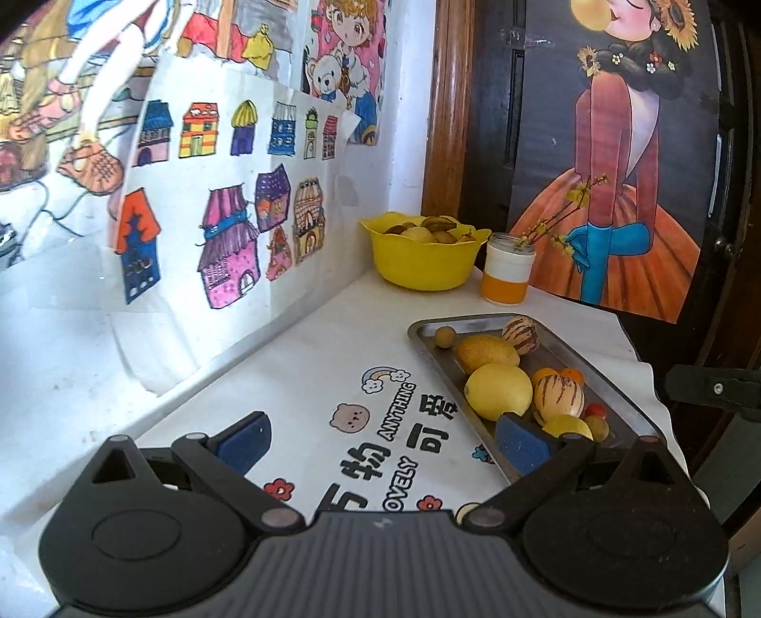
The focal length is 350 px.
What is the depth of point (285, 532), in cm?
5.5
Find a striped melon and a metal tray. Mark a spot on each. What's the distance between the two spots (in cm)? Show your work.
Striped melon: pixel (519, 331), depth: about 39.8 cm
Metal tray: pixel (627, 421), depth: about 30.8 cm
Offset in the image plane: about 14.3 cm
Depth offset = 39.8 - 30.8 = 9.0 cm
Straight-line distance = sqrt(offset in the image plane^2 + depth offset^2) = sqrt(14.3^2 + 9.0^2) = 16.9 cm
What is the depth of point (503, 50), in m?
0.63
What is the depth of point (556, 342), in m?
0.43
